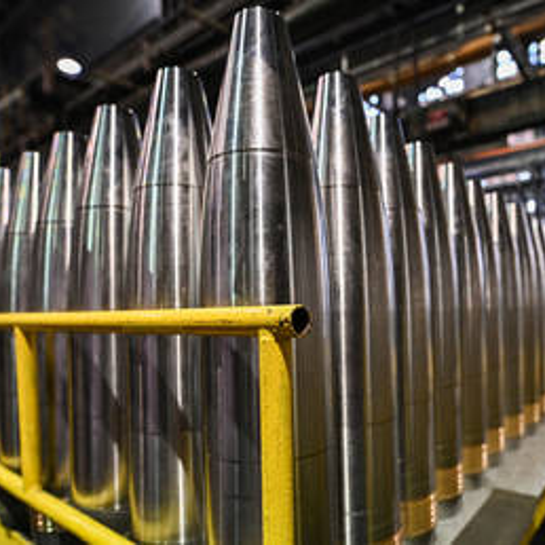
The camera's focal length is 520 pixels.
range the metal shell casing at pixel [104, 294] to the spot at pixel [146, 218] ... 17.2 centimetres
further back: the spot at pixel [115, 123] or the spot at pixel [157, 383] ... The spot at pixel [115, 123]
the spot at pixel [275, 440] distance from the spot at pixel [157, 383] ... 28.6 centimetres
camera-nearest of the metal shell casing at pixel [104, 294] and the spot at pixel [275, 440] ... The spot at pixel [275, 440]
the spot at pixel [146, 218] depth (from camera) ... 74.6 centimetres
